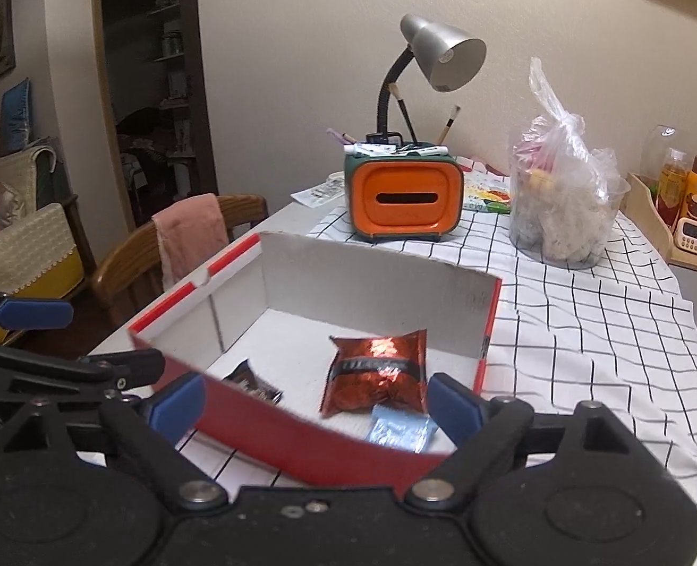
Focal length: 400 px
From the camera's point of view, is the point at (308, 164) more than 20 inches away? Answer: Yes.
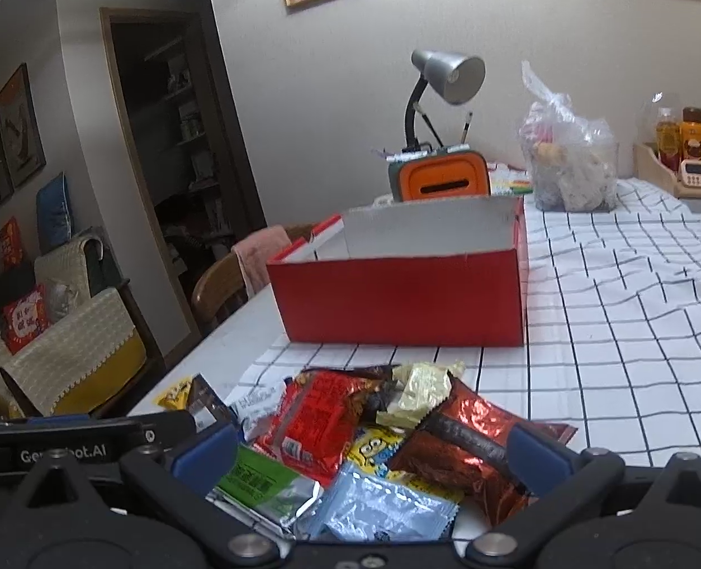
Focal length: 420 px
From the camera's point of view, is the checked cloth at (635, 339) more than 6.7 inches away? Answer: Yes.
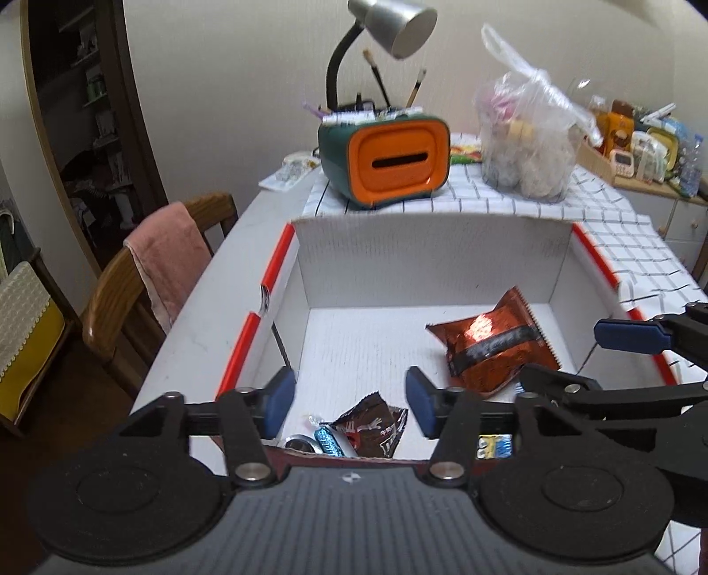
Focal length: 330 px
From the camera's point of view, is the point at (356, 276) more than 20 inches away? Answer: No.
